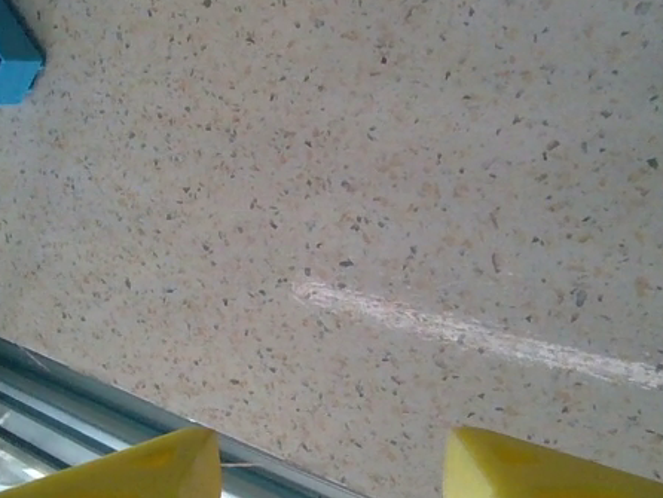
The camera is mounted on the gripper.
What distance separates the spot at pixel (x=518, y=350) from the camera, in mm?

about 188 mm

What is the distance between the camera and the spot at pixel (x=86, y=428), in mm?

about 336 mm

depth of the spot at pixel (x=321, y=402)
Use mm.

about 237 mm

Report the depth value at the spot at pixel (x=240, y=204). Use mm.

about 232 mm

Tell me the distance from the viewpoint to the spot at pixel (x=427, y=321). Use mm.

about 202 mm

